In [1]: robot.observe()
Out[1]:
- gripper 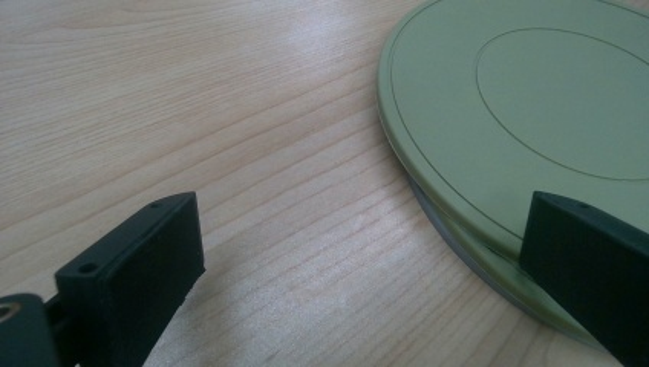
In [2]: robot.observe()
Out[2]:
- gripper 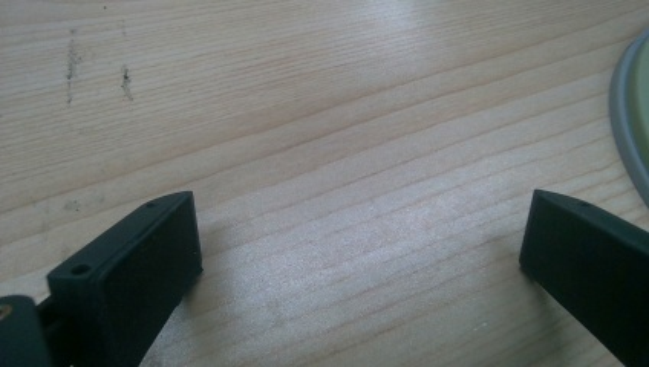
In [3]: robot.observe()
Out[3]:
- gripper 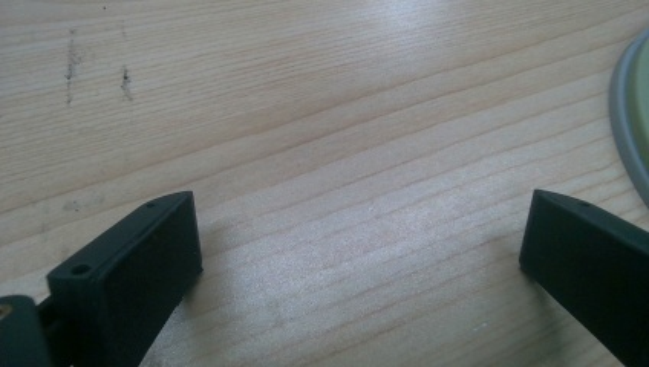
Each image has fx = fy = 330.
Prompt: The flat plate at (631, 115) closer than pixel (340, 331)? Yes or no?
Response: no

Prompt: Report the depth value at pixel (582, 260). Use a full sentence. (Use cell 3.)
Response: Measured from the camera, pixel (582, 260) is 6.6 cm away.

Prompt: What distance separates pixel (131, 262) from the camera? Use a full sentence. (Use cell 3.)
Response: Seen from the camera, pixel (131, 262) lies at a depth of 6.2 cm.

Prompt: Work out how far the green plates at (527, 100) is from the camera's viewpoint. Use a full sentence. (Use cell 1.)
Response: Judging by eye, the green plates at (527, 100) are 12.2 cm from the camera.

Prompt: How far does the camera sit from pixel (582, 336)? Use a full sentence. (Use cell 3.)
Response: The distance between the lens and pixel (582, 336) is 9.0 cm.

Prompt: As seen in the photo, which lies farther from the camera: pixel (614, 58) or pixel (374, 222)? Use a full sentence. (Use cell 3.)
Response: Of pixel (614, 58) and pixel (374, 222), the one farther from the camera is pixel (614, 58).

